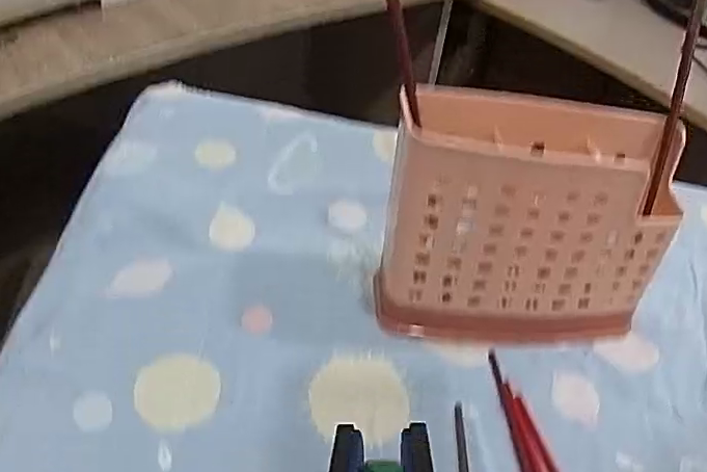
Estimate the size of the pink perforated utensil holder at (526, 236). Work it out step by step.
Actual size ≈ 16.1 cm
Edges: (517, 342), (546, 99)
Apparent size = √((546 − 517)² + (342 − 99)²) = 245 px
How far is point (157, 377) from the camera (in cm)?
36.2
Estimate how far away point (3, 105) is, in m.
0.47
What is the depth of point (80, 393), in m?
0.34
